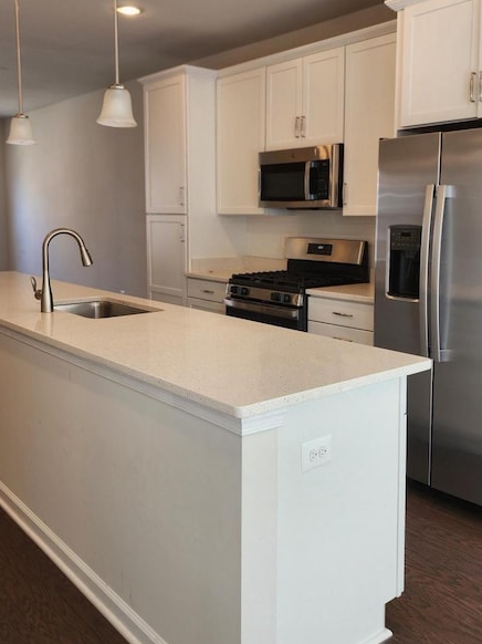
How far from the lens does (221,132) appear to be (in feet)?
14.7

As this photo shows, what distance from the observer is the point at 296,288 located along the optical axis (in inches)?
142

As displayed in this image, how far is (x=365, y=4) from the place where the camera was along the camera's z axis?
356cm

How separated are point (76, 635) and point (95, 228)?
5.14 meters

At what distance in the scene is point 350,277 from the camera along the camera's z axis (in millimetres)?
4011

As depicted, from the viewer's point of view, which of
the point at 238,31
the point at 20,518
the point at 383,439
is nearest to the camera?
the point at 383,439

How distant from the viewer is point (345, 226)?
4.08 meters

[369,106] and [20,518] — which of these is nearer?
[20,518]

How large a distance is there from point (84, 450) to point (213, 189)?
2878 millimetres

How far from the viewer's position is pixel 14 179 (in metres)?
8.38

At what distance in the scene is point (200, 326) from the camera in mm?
2363

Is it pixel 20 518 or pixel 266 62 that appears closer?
pixel 20 518

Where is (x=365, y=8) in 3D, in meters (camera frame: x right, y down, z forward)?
(0.76, -1.92, 3.62)

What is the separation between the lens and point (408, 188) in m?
2.83

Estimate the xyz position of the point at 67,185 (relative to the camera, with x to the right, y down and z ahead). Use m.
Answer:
(-2.00, -1.59, 7.07)

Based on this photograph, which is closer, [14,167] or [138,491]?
[138,491]

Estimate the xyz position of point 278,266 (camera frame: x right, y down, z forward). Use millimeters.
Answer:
(280, -425, 4621)

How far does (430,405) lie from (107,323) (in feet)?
4.96

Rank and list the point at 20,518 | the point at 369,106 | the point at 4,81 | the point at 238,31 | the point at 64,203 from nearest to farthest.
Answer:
the point at 20,518 < the point at 369,106 < the point at 238,31 < the point at 4,81 < the point at 64,203

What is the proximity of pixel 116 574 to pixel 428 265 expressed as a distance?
5.72ft

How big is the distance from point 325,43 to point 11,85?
396cm

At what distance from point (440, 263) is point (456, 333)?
12.4 inches

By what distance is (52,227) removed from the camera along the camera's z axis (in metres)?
7.40
